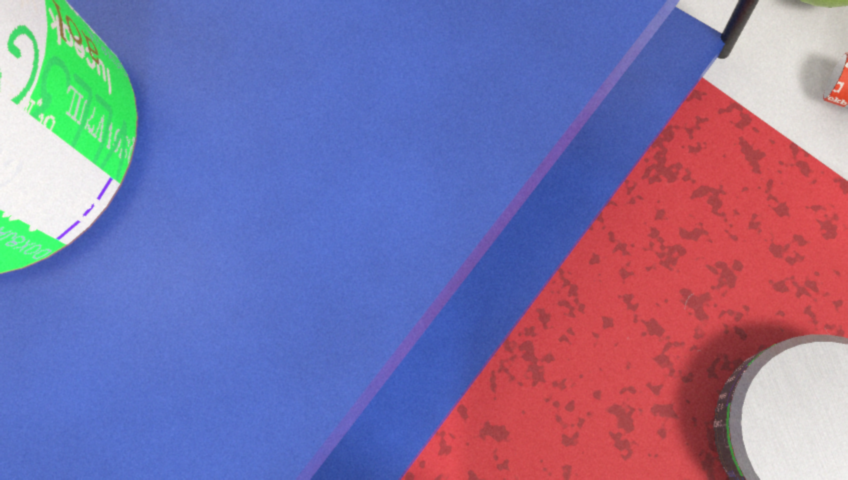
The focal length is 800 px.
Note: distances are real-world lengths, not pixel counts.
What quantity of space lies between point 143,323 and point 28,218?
0.04m

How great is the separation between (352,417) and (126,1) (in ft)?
0.43

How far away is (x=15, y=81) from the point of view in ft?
0.52

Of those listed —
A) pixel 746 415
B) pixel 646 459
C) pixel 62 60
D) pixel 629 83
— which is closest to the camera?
pixel 62 60

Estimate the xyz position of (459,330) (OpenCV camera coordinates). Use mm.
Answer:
(17, 44, 389)

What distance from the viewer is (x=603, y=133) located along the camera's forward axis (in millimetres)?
411

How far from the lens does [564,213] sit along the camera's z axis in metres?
0.40

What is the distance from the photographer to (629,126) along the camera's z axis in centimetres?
41.1

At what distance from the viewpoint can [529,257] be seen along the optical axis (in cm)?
39.6

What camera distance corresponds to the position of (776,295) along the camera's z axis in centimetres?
39.2

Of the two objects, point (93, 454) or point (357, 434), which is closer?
point (93, 454)

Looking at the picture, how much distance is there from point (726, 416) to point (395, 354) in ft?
0.72

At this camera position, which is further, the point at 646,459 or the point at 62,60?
the point at 646,459

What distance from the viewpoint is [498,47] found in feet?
0.69

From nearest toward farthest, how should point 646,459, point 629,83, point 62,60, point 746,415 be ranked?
point 62,60
point 746,415
point 646,459
point 629,83

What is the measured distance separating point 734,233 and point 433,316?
25.3 centimetres

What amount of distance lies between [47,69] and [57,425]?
85 mm

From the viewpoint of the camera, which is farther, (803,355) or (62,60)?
(803,355)

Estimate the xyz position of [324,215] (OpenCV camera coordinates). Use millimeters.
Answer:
(-25, -6, 200)

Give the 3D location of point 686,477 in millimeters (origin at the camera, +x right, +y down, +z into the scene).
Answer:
(123, 111, 372)

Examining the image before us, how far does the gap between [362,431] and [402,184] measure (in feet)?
0.68

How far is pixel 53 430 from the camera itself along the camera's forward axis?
191 millimetres

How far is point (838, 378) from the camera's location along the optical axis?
345 millimetres
